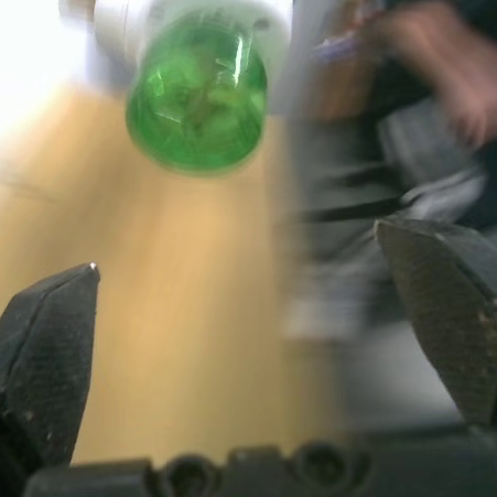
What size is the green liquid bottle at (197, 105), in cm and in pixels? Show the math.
Actual span ~ 5.4 cm
Edges: (180, 170), (221, 22)
Apparent span = sqrt((221 - 180)**2 + (170 - 22)**2) = 154 px
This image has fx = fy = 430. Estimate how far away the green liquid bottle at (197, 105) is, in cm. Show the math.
Distance = focal length * actual span / apparent span = 430 * 5.4 / 154 = 15.1 cm
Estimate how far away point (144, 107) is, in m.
0.148
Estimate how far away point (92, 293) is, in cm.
9.9
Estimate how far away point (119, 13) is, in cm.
16.5
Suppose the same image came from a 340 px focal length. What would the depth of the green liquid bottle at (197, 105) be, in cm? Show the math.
Distance = focal length * actual span / apparent span = 340 * 5.4 / 154 = 11.9 cm
